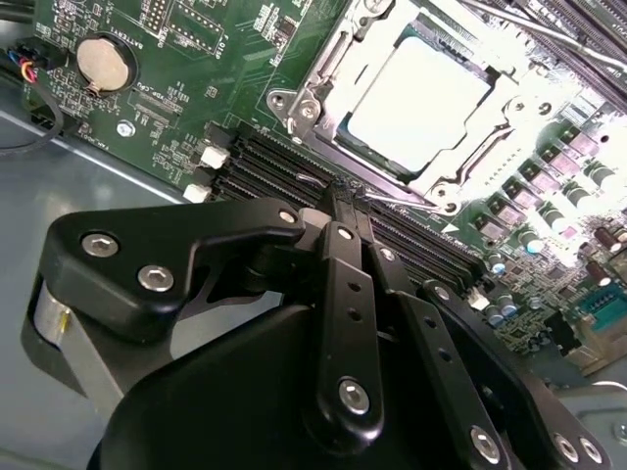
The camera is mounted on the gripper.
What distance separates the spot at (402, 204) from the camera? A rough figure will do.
0.18 m

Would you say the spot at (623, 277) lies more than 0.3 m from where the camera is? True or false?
False

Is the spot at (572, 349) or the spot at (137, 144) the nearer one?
The spot at (137, 144)

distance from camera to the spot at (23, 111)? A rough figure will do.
0.17 m

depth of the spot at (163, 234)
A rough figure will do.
0.08 m

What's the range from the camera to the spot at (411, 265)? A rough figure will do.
0.20 m

